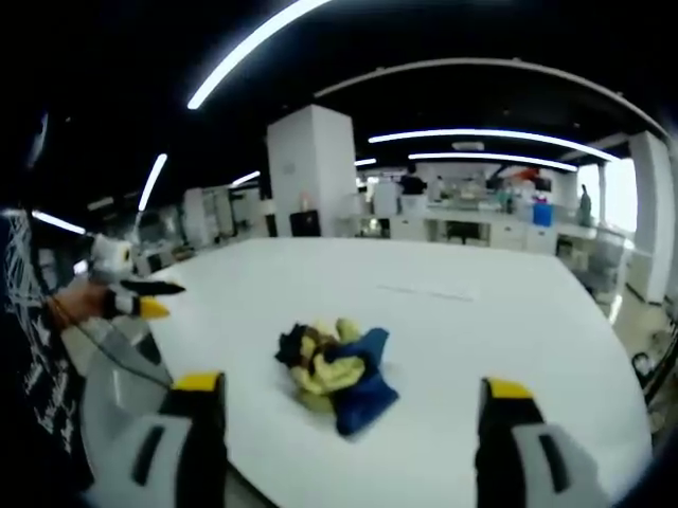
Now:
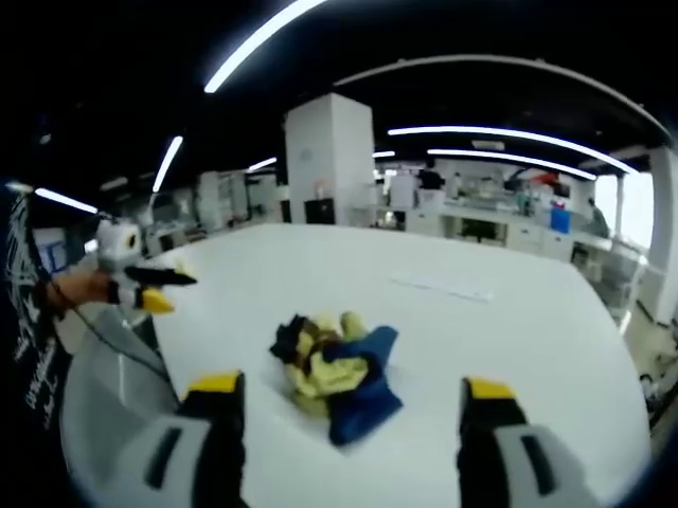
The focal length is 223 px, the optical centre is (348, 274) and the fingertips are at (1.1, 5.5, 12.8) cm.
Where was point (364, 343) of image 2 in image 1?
[359, 344]
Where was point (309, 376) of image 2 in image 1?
[314, 376]
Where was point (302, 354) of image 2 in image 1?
[306, 356]
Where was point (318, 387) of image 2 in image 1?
[323, 385]
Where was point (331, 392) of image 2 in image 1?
[334, 388]
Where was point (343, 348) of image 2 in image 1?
[342, 350]
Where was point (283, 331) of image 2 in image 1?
[285, 339]
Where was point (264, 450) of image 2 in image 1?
[276, 445]
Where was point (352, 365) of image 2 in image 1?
[350, 364]
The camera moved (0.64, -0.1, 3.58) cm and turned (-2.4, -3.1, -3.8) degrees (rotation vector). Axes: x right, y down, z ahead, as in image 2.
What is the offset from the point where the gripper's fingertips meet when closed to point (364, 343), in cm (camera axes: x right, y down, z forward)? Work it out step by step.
Match in image 1: (359, 344)
Lens distortion: small
Corrected for the turn = (359, 344) rotated by (2.4, 3.1, 3.8) degrees = (367, 335)
Parallax in y = 335 - 343 = -8 px, too small to triangulate
Estimated depth ≈ 28.6 cm
Right of the camera ≈ 2.1 cm
Down from the camera ≈ 9.3 cm
From the fingertips = (right, down, depth) - fingertips = (2.1, 9.3, 28.6) - (1.1, 5.5, 12.8) = (1.0, 3.8, 15.8) cm
Would the fingertips close on that exact spot? no
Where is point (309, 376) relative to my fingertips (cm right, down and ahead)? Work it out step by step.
Match in image 1: (314, 376)
Lens distortion: small
Corrected for the turn = (314, 376) rotated by (2.4, 3.1, 3.8) degrees = (321, 362)
Parallax in y = 362 - 376 = -14 px
Pixels from centre = 362 - 274 = 88 px
Depth = (focal length × move down - pixels from centre × move ahead) / parallax = (223 × (-0.1) - 88 × 3.58) / (-14) = (-22.3 - 315.04) / (-14) = -337.34 / (-14) = 24.1 cm
Right of the camera ≈ -4.5 cm
Down from the camera ≈ 12.1 cm
From the fingertips = (right, down, depth) - fingertips = (-4.5, 12.1, 24.1) - (1.1, 5.5, 12.8) = (-5.6, 6.6, 11.3) cm
Would the fingertips close on that exact spot? no
